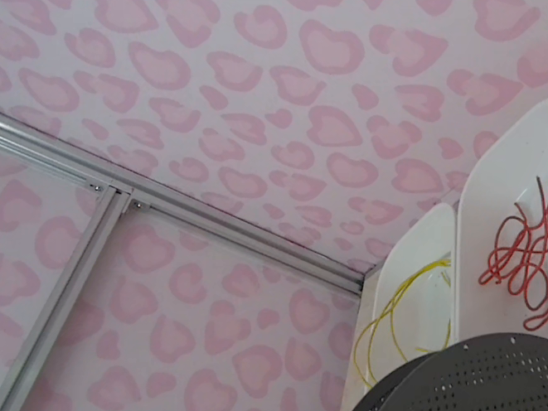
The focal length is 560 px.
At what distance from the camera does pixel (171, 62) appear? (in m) 0.714
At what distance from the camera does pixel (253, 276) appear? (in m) 0.949
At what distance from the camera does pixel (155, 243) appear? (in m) 0.921
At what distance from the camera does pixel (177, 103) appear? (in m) 0.768
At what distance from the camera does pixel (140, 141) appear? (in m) 0.855
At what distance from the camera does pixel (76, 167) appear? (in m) 0.897
